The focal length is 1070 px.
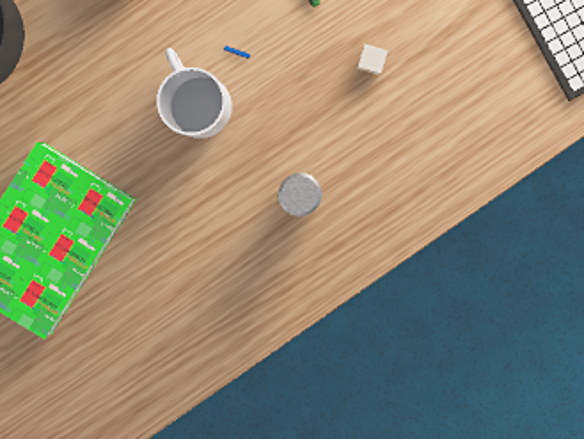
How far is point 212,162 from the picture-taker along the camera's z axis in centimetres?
143.3

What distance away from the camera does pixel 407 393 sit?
6.859ft

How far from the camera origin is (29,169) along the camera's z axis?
1401mm

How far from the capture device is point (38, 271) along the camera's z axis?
140.6cm

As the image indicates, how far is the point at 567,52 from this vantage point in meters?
1.404

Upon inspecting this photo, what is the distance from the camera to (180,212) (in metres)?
1.436

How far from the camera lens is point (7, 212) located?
140.4cm
